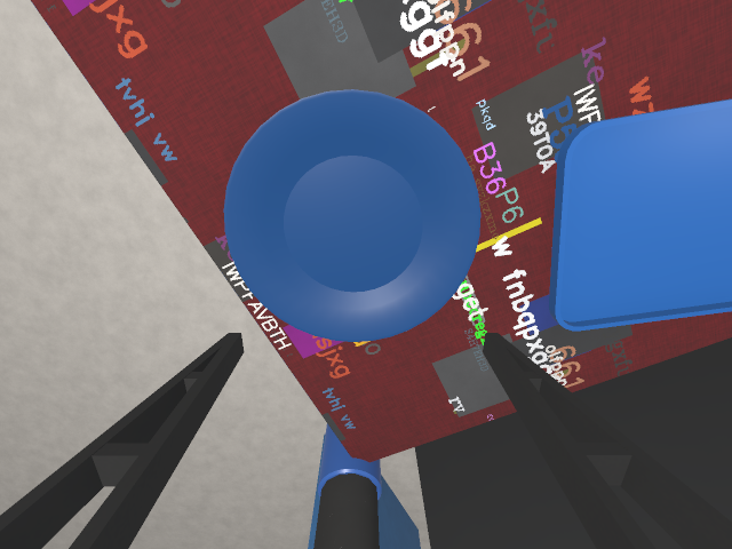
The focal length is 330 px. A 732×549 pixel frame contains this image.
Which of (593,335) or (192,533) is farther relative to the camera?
(192,533)

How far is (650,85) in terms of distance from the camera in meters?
0.293

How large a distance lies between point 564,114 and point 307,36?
0.781 ft

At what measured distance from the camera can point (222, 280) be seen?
1185mm

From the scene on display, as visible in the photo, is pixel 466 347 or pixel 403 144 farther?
pixel 466 347

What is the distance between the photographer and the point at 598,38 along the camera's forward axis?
280mm

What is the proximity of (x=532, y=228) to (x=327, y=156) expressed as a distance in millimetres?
219

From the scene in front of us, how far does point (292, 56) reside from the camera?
285 mm

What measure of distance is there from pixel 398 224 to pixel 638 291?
0.912 ft

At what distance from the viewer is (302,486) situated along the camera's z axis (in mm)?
1591

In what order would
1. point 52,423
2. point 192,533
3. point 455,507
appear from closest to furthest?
1. point 455,507
2. point 52,423
3. point 192,533

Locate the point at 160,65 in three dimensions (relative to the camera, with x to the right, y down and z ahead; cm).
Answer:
(-17.8, -18.1, 28.7)

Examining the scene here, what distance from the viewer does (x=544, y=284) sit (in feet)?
1.198

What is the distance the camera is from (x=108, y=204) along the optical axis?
3.552ft

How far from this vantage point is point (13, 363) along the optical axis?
4.332ft

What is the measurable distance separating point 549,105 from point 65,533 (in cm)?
270.2

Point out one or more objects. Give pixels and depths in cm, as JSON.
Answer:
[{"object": "plate", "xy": [352, 215], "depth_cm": 33.2}, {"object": "tray", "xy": [644, 219], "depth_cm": 33.5}]

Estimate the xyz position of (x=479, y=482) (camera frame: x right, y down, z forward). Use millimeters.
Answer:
(246, 448, 714)
